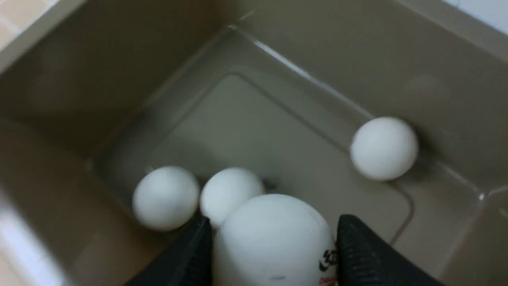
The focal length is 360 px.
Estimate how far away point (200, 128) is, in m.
0.269
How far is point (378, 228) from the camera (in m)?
0.229
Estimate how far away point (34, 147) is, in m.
0.215
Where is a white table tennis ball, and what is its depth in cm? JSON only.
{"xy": [383, 150], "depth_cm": 21.6}
